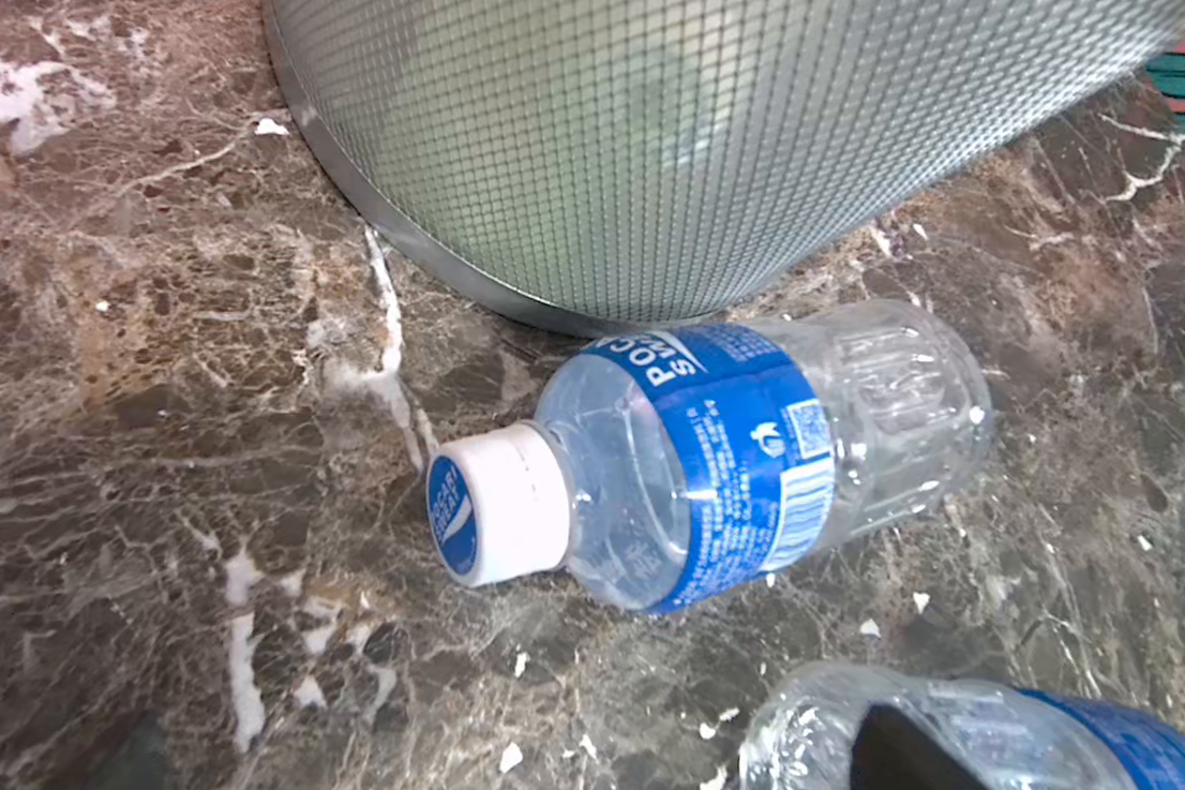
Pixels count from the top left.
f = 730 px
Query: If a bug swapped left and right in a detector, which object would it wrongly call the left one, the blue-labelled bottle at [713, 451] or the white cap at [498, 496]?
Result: The blue-labelled bottle
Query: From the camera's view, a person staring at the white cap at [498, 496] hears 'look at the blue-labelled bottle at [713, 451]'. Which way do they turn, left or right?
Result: Right
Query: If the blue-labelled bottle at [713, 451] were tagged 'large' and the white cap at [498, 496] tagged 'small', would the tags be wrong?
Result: No
